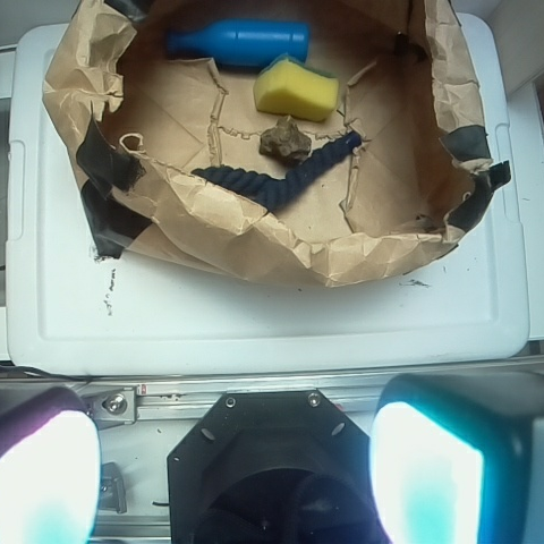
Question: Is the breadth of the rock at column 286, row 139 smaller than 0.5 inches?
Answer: no

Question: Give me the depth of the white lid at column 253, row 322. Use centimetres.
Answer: 28.5 centimetres

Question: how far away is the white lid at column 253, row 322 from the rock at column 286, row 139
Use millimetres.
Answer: 138 millimetres

